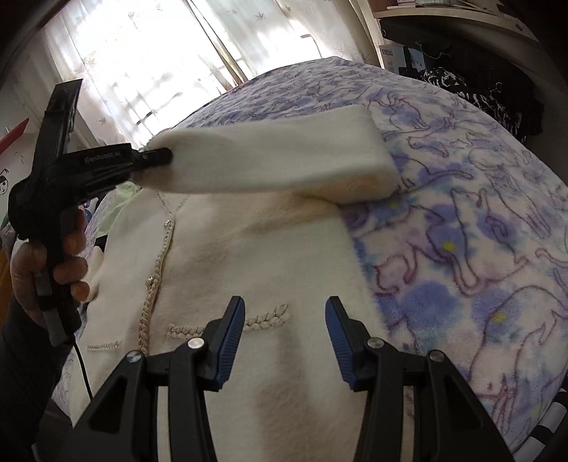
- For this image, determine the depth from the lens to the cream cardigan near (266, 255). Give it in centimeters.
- 22.6 cm
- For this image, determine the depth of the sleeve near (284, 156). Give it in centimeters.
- 21.1 cm
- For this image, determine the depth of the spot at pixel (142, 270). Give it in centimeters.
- 30.5 cm
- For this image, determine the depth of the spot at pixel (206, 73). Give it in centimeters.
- 95.0 cm
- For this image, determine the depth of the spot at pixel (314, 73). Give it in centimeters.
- 60.4 cm
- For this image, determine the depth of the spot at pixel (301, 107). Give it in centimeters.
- 47.0 cm
